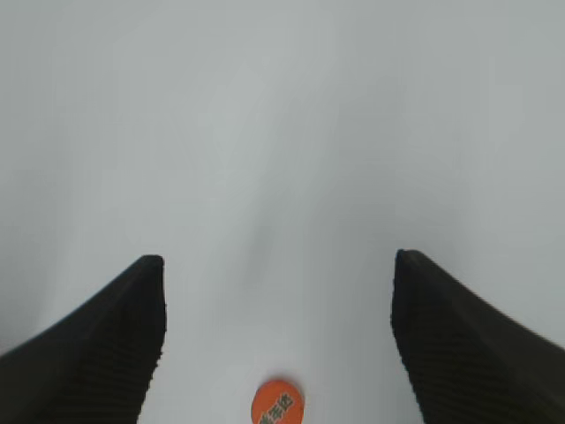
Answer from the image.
1. What depth would a depth sensor at the camera report for point (109, 276)?
A: 66 millimeters
B: 258 millimeters
C: 130 millimeters
D: 510 millimeters
B: 258 millimeters
2. closest to cam between point (8, 117) and point (506, 283)?
A: point (506, 283)
B: point (8, 117)
A: point (506, 283)
3. Where along the depth axis is point (281, 102), counting from the camera?
A: 283 millimeters
B: 485 millimeters
C: 165 millimeters
A: 283 millimeters
4. Distance between point (232, 123) and point (8, 117) please
A: 235 millimeters
B: 149 millimeters
B: 149 millimeters
5. Quick sanity check: point (232, 123) more than 210 millimeters out from the camera?
A: Yes
B: No
A: Yes
6. Estimate how far from the lens point (229, 140) is.
A: 277 millimeters
B: 177 millimeters
C: 435 millimeters
A: 277 millimeters
